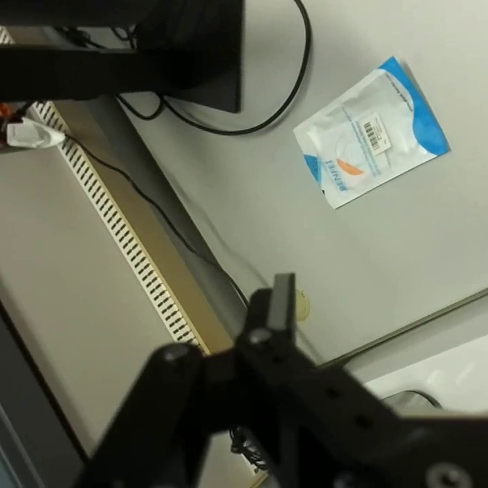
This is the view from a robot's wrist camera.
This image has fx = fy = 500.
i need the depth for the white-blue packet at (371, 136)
68.2 centimetres
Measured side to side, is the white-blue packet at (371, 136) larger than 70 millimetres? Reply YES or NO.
YES
